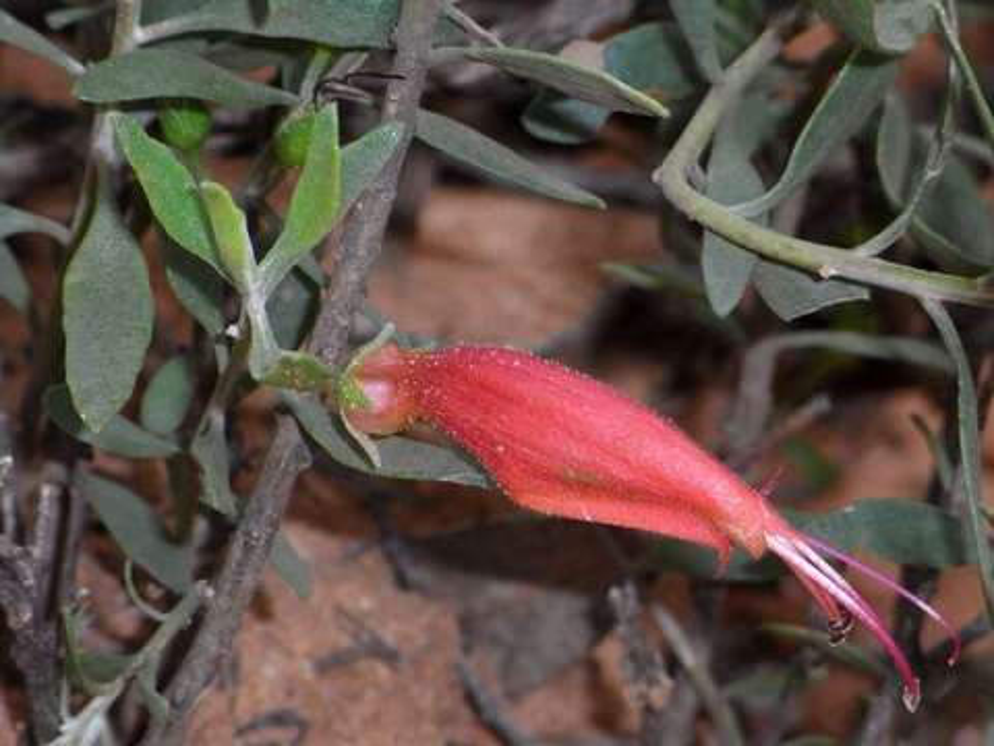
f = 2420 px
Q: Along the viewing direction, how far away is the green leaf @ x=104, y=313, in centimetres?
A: 13.9 centimetres
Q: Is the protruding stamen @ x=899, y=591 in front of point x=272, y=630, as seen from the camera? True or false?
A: true
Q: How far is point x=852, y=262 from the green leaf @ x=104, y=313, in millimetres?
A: 44 millimetres
